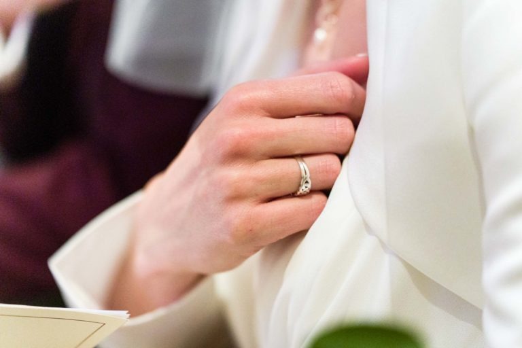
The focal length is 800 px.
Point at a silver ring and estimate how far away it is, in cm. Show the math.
Location: (304, 178)
Edges: (302, 157), (304, 194)
Size in pixels = sqrt((304 - 302)^2 + (194 - 157)^2) = 37 px
Physical size: about 1.8 cm
Distance = focal length * physical size / size in pixels = 800 * 1.8 / 37 = 38.9 cm
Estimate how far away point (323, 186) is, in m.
0.39
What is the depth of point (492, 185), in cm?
31.1
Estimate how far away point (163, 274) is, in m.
0.48
